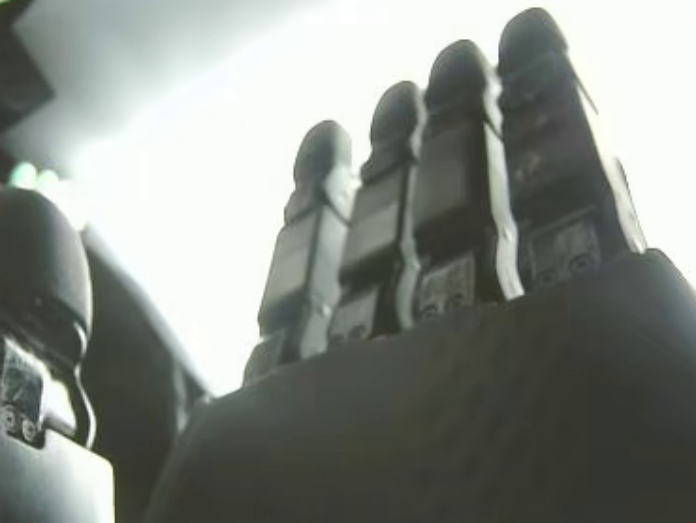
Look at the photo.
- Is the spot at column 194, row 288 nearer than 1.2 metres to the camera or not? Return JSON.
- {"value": true}
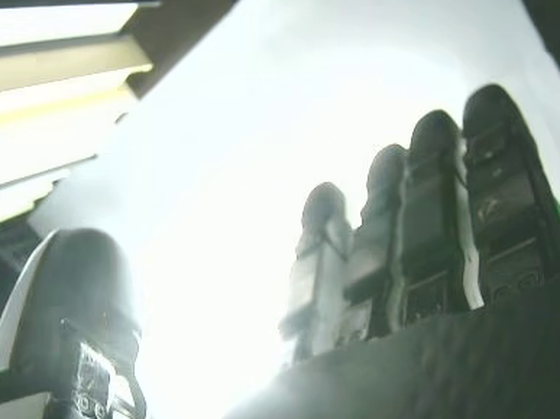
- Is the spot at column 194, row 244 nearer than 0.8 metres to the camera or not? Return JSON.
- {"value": true}
